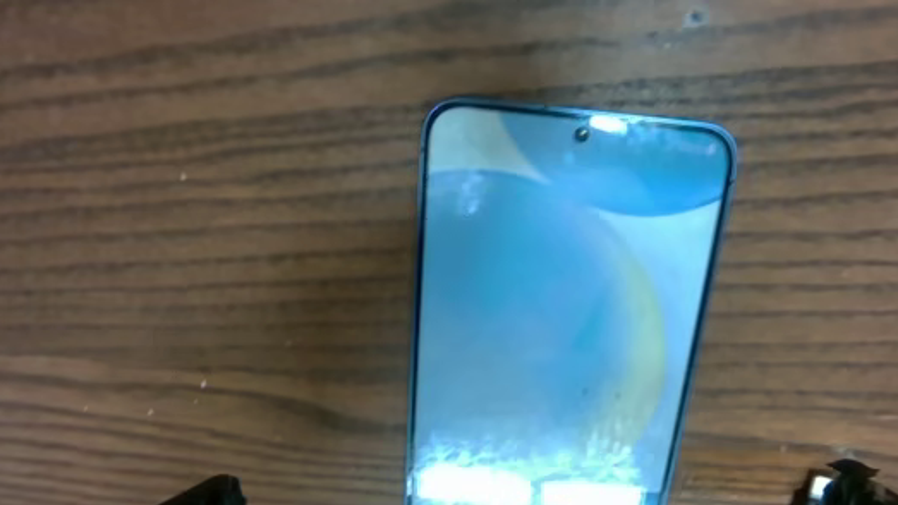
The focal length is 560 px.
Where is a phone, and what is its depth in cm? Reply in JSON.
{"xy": [576, 196], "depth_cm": 13.3}
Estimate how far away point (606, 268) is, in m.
0.139
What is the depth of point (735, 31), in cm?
13.2
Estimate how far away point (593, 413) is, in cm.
15.1
